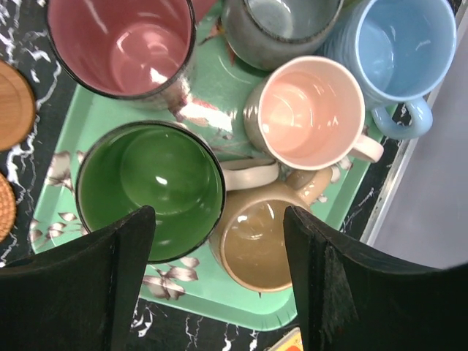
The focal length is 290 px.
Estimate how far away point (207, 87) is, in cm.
29.4
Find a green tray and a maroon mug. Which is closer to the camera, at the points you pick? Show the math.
Green tray: at (192, 284), depth ≈ 33.2 cm
Maroon mug: at (126, 49), depth ≈ 27.2 cm
Comparison: 27.2 < 33.2
Closer to the camera: maroon mug
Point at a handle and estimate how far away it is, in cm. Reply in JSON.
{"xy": [418, 107], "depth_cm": 25.0}
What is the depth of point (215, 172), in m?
0.21
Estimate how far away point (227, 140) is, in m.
0.31
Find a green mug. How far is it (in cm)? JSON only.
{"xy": [155, 164], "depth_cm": 29.1}
